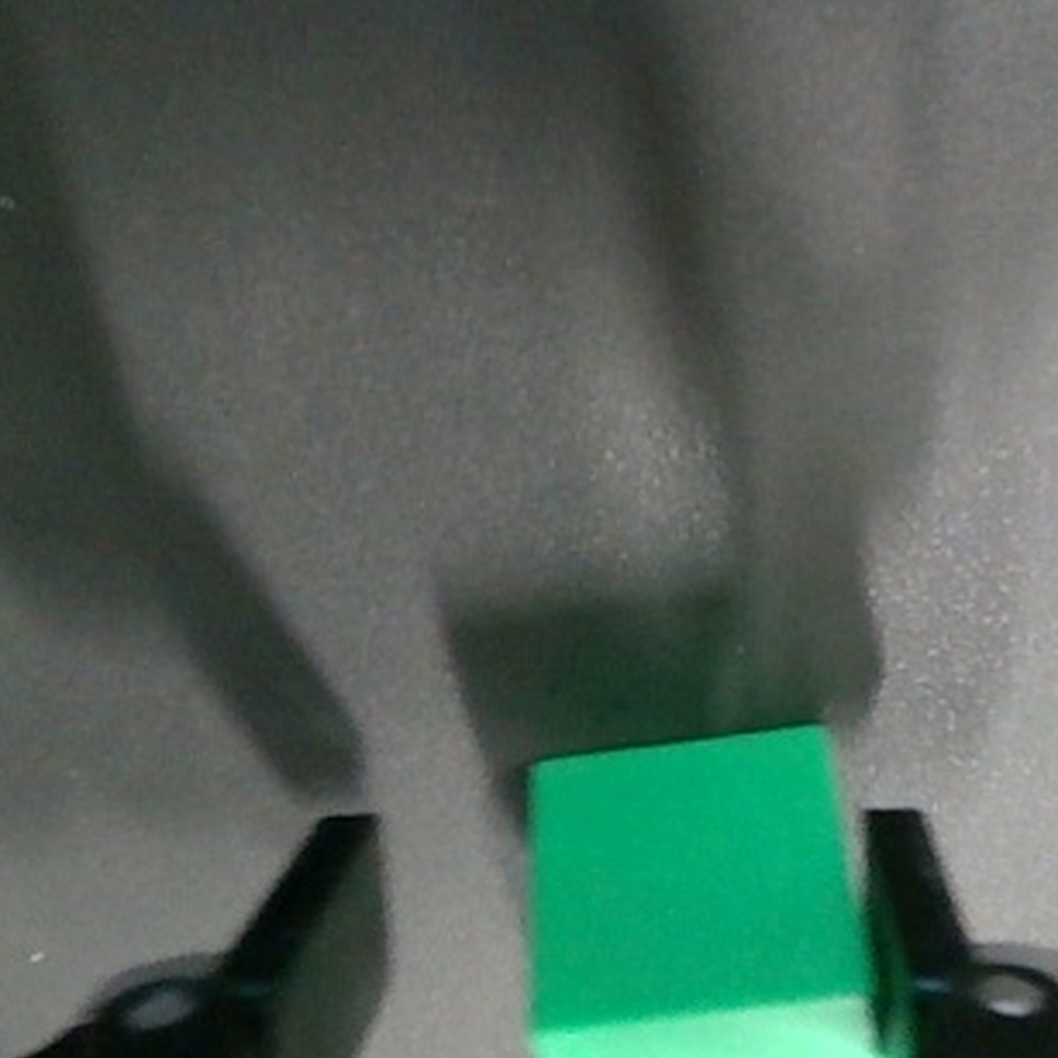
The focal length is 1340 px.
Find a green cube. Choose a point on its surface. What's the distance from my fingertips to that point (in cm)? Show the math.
Where the fingertips would meet: pixel (626, 936), depth ~ 16.4 cm
Green cube: pixel (704, 1028), depth ~ 13.1 cm
Forward = object depth - fingertip depth = 13.1 - 16.4 = -3.3 cm
Right of the fingertips ~ 1.0 cm
Down from the fingertips ~ -0.4 cm
Distance = sqrt(forward**2 + right**2 + down**2) = sqrt((-3.3)**2 + 1.0**2 + (-0.4)**2) = 3.5 cm
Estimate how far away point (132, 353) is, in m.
0.114
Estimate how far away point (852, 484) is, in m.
0.130
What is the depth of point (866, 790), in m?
0.159
